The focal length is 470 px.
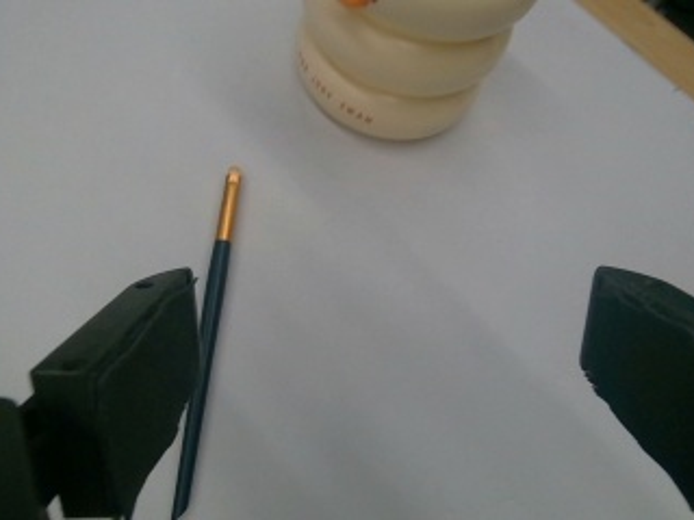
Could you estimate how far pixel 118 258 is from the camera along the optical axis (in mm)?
203

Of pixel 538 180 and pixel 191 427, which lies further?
pixel 538 180

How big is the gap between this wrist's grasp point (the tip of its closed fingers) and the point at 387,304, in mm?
109

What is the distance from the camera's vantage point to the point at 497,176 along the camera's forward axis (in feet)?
0.87

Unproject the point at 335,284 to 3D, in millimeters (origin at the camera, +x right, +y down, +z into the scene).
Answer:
(-5, 12, 219)

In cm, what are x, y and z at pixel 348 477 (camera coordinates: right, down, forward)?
(0.0, 8.7, 18.7)

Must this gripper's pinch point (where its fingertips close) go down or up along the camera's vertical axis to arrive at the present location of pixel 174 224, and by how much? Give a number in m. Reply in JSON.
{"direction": "up", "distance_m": 0.023}

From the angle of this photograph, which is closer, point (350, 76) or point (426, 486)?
point (426, 486)

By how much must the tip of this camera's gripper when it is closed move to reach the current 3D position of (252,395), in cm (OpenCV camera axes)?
(-4.8, 4.9, 8.0)

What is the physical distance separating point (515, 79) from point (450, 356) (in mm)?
191

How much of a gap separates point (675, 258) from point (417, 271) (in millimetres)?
157

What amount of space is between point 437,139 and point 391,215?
0.06m

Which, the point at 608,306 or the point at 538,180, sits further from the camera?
the point at 538,180

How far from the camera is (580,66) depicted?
32.0cm

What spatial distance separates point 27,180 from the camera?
0.21 meters

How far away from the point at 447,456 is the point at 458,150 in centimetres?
16.1

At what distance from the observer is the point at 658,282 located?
0.08 meters

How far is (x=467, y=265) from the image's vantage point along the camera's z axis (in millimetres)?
237

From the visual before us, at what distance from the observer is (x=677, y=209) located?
0.28 meters

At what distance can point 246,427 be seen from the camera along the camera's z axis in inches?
7.36

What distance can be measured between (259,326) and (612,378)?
0.482 ft

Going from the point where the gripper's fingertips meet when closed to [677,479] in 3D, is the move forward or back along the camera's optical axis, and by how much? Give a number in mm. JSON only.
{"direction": "back", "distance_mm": 41}

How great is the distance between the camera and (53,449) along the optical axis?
63mm

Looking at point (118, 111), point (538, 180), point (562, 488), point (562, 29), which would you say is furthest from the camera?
point (562, 29)

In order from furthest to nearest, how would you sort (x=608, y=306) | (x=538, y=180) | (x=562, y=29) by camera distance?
(x=562, y=29)
(x=538, y=180)
(x=608, y=306)

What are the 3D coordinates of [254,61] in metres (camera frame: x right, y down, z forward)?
(-0.051, -0.111, 0.262)

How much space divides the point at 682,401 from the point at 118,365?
0.08 meters
